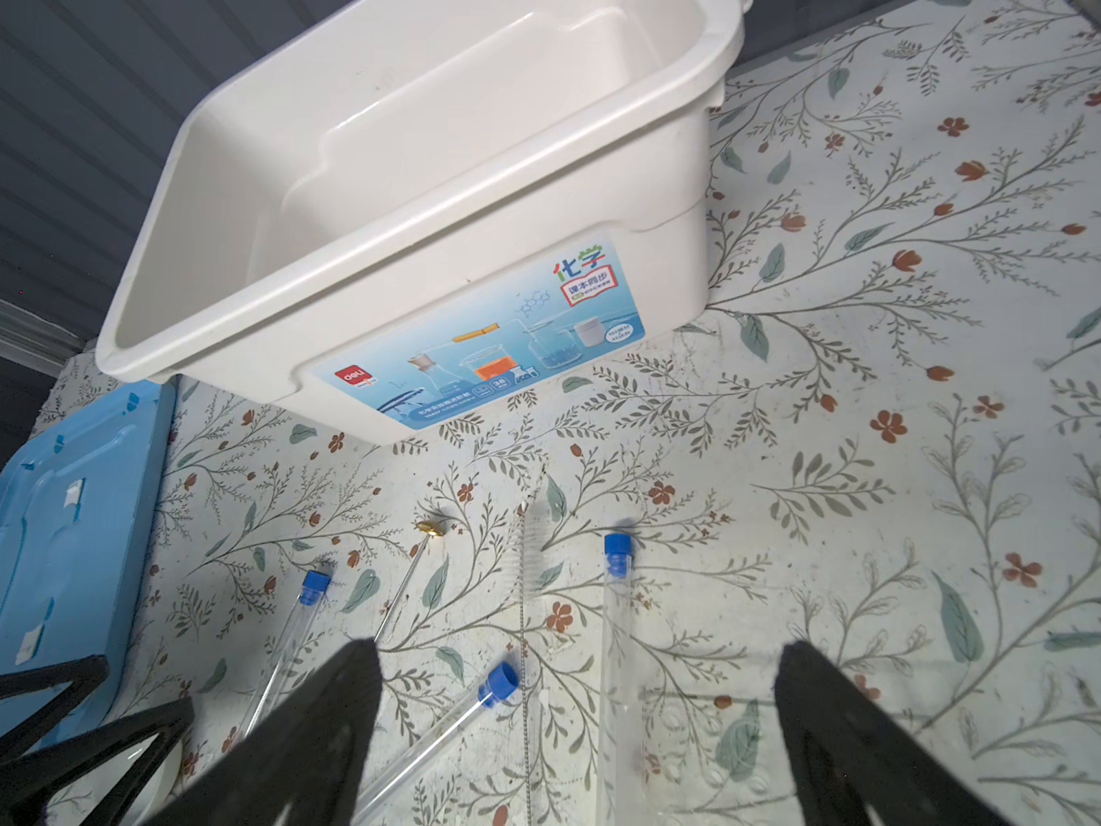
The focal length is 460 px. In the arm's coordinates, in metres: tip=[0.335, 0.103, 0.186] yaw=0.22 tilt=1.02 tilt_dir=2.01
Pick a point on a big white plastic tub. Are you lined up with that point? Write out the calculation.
Big white plastic tub: pixel (426, 219)
Where the gripper would land if lowered straight down: (687, 676)
Gap right in the image ≈ -0.059 m
Gap up in the image ≈ 0.144 m
Image right, in the arm's axes = (cos(yaw), sin(yaw)) = (cos(0.22), sin(0.22)) = (0.976, 0.218)
Image up, in the arm's axes = (-sin(yaw), cos(yaw)) = (-0.218, 0.976)
Move = gap right × image right + gap up × image up = -0.059 × (0.976, 0.218) + 0.144 × (-0.218, 0.976) = (-0.089, 0.128) m
New position = tip + move = (0.335, 0.103) + (-0.089, 0.128) = (0.246, 0.231) m
Distance to move = √((-0.089)² + 0.128²) = 0.156 m
Lined up (within 0.02 m)? 0.156 ≥ 0.02, so no
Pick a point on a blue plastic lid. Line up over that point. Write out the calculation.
Blue plastic lid: pixel (499, 686)
Where the gripper would land if lowered straight down: (687, 676)
Gap right in the image ≈ -0.101 m
Gap up in the image ≈ -0.003 m
Image right, in the arm's axes = (cos(yaw), sin(yaw)) = (cos(0.22), sin(0.22)) = (0.976, 0.218)
Image up, in the arm's axes = (-sin(yaw), cos(yaw)) = (-0.218, 0.976)
Move = gap right × image right + gap up × image up = -0.101 × (0.976, 0.218) + (-0.003) × (-0.218, 0.976) = (-0.098, -0.025) m
New position = tip + move = (0.335, 0.103) + (-0.098, -0.025) = (0.237, 0.078) m
Distance to move = √((-0.098)² + (-0.025)²) = 0.101 m
Already lined up (within 0.02 m)? 0.101 ≥ 0.02, so no
